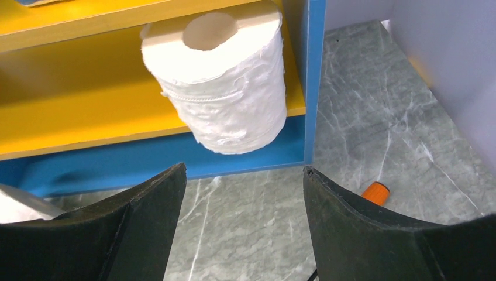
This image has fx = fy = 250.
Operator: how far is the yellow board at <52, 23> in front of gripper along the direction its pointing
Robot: Approx. 81 mm.
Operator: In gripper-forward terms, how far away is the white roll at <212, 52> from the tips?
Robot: Approx. 71 mm.
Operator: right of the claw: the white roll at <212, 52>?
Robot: No.
